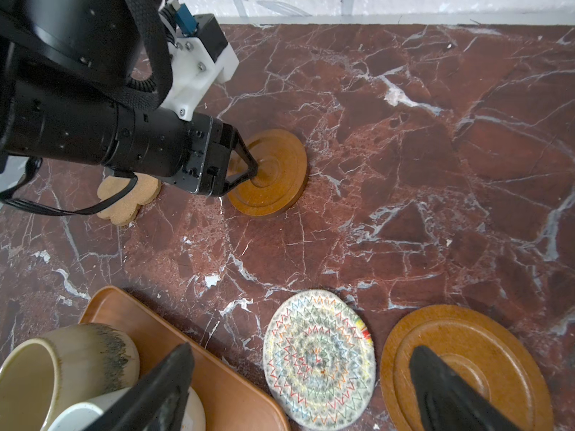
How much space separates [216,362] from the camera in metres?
0.243

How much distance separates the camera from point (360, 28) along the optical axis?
326 millimetres

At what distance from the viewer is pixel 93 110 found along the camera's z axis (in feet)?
0.533

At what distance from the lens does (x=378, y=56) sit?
0.302m

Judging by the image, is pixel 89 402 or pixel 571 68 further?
pixel 571 68

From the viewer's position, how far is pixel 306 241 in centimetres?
26.3

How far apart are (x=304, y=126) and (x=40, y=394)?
385 millimetres

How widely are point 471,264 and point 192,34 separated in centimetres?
30.4

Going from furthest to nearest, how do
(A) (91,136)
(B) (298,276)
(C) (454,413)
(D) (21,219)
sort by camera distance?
(D) (21,219)
(B) (298,276)
(A) (91,136)
(C) (454,413)

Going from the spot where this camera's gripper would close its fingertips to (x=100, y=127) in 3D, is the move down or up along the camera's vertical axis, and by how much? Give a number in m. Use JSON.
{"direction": "up", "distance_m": 0.105}

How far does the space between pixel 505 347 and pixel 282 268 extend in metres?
0.193

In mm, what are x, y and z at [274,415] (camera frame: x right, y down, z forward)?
(-12, 170, 221)

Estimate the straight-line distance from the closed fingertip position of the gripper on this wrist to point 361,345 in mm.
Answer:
142

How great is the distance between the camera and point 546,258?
7.31 inches

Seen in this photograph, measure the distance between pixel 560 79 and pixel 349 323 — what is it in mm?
294

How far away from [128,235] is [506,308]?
1.459 ft

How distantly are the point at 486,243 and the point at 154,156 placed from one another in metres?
0.288

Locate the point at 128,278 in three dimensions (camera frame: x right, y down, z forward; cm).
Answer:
(-21.5, 8.0, 33.9)

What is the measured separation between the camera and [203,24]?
0.216 meters

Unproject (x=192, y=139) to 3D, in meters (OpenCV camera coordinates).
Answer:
(-0.084, -0.064, 0.221)

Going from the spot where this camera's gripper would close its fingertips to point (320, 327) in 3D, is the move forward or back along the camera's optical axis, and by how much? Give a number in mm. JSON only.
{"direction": "forward", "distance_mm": 132}

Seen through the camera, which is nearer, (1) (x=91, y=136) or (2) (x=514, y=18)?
(1) (x=91, y=136)

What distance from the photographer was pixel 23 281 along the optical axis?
421mm

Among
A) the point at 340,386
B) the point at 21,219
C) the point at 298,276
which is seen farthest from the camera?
the point at 21,219

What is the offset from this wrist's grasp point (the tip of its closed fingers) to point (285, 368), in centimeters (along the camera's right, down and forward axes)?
(-0.4, 8.3, 13.3)

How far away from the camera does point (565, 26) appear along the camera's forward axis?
232mm

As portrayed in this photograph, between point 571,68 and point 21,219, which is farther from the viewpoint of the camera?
point 21,219
